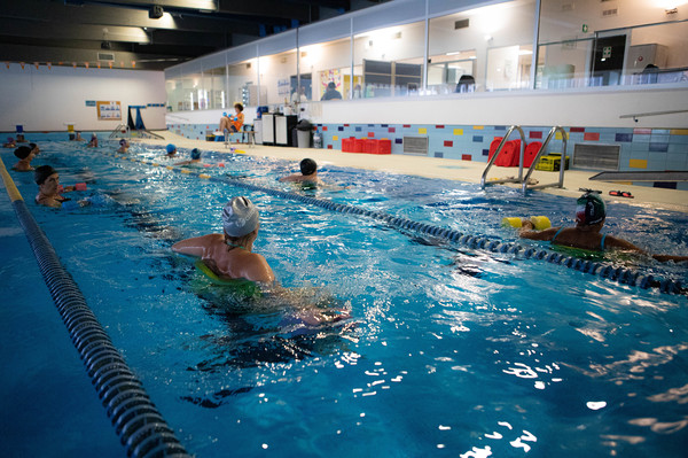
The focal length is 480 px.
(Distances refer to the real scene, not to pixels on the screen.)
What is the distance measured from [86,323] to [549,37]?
9.57m

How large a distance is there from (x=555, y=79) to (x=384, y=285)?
25.5 ft

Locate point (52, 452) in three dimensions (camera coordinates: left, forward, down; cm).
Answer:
(97, 158, 74)

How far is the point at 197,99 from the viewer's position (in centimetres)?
2297

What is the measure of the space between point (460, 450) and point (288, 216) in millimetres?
3994

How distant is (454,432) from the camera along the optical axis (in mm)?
1680

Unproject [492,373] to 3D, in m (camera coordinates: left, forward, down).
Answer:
(-0.64, 2.06, 0.62)

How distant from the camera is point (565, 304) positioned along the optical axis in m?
2.85

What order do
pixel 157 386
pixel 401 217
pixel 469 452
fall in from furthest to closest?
pixel 401 217 > pixel 157 386 > pixel 469 452

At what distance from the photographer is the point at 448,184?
714 centimetres

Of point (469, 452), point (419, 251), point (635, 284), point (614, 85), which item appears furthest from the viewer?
point (614, 85)

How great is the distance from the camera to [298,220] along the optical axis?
5105 mm

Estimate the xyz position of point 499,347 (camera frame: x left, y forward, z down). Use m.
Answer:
(-0.75, 2.29, 0.57)

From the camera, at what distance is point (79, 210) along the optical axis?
5309 mm

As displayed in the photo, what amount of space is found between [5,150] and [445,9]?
14.0m

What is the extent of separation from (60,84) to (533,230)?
89.0ft

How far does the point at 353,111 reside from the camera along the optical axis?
537 inches

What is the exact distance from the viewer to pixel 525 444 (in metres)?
1.60

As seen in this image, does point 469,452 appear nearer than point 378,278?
Yes

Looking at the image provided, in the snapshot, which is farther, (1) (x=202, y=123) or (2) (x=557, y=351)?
(1) (x=202, y=123)

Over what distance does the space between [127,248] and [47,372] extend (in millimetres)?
1952

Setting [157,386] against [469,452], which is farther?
[157,386]

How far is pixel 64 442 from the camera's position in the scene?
1.64m
